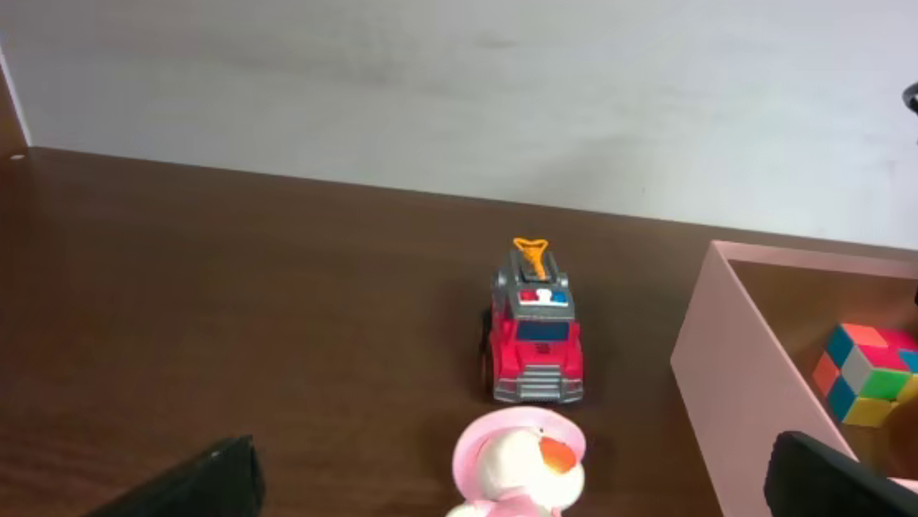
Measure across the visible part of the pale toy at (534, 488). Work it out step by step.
Actual size ≈ 5.9 cm
Endpoints: (458, 488), (582, 488)
Size in the image = 582 - 458 = 124 px
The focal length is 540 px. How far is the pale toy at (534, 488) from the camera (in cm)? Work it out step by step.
Distance from the camera = focal length * actual size / size in the image = 540 * 5.9 / 124 = 25.7 cm
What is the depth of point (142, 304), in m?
0.392
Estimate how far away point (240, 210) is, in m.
0.541
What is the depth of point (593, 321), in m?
0.438
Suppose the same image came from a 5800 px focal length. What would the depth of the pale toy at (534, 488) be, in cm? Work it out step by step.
Distance from the camera = focal length * actual size / size in the image = 5800 * 5.9 / 124 = 276.0 cm
